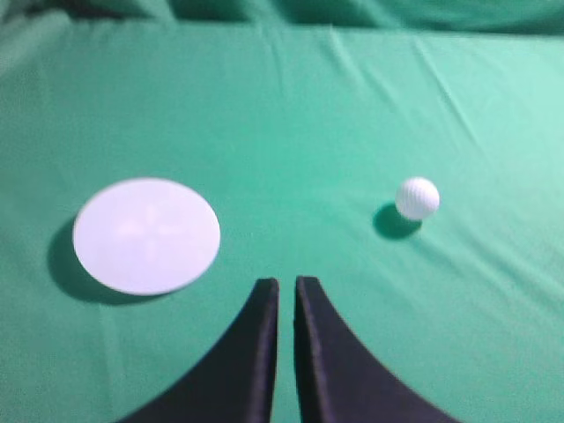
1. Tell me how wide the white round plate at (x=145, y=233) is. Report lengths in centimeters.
12cm
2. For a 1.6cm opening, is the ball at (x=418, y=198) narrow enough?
nope
